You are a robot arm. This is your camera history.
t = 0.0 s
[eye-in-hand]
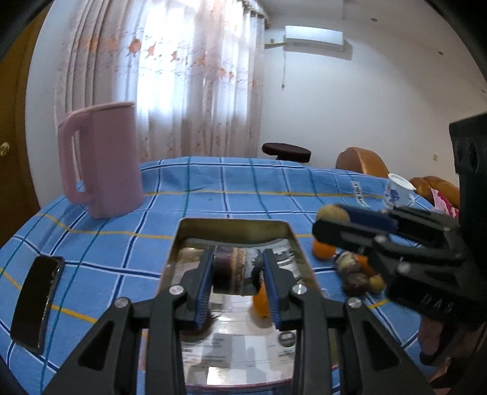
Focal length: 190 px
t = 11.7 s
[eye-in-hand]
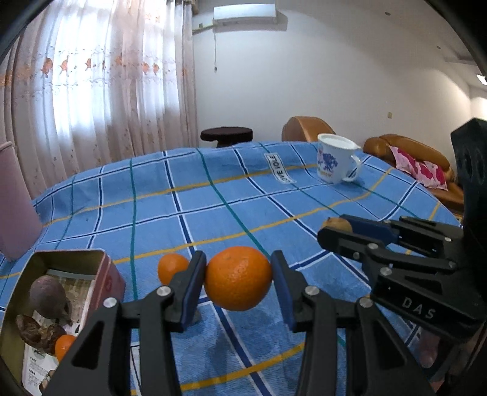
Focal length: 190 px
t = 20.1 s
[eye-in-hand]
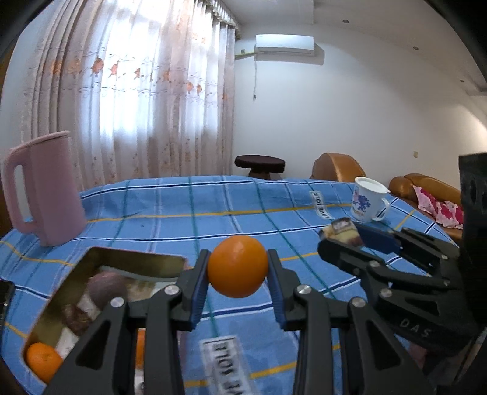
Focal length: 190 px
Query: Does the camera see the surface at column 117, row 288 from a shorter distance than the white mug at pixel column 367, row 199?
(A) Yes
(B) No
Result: A
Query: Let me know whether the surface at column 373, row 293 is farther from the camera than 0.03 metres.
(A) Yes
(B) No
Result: A
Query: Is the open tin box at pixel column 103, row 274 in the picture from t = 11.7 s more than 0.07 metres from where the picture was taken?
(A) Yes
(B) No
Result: A
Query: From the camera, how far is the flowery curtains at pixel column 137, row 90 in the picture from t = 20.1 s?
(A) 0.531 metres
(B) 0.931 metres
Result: B
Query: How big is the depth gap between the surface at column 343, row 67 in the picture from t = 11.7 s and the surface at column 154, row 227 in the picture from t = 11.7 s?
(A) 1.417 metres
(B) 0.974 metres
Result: A
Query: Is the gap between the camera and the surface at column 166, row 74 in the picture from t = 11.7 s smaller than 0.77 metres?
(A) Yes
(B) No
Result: B
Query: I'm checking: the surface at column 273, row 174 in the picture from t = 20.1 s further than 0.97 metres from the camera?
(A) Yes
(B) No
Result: A
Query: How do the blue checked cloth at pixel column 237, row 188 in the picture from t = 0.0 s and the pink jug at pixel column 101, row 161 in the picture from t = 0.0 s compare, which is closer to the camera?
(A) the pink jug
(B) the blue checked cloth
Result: A
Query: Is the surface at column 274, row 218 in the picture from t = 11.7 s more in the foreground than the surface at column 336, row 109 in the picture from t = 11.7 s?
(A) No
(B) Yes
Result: B
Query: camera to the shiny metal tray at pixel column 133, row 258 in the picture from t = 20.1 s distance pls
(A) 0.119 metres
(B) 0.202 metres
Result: B
